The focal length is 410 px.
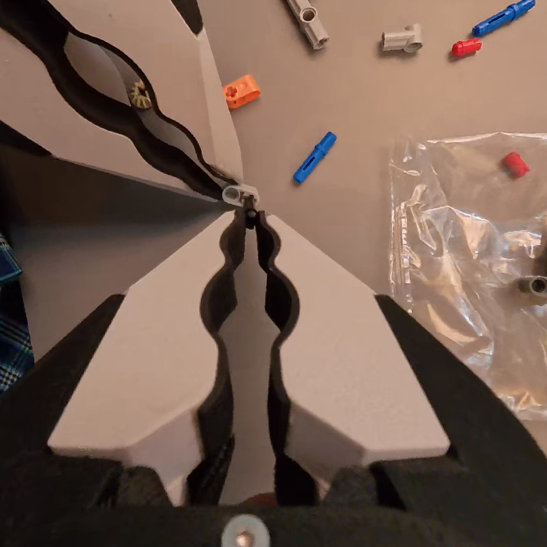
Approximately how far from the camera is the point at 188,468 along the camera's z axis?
0.07m

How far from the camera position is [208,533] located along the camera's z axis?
5.1 centimetres

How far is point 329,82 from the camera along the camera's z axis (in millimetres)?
175

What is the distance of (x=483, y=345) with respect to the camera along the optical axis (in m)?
0.17

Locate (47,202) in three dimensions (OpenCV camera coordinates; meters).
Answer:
(-0.103, -0.033, 0.181)

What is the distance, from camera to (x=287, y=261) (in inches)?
4.17

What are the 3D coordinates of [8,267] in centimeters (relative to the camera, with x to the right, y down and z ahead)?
(-9.8, -0.3, 14.7)

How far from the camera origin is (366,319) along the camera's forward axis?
90mm

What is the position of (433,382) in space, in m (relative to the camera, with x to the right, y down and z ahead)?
(0.028, 0.019, 0.077)

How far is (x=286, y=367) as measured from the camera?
7.8 cm

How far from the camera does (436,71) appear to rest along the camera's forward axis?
0.564 ft

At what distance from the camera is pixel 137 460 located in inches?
2.48
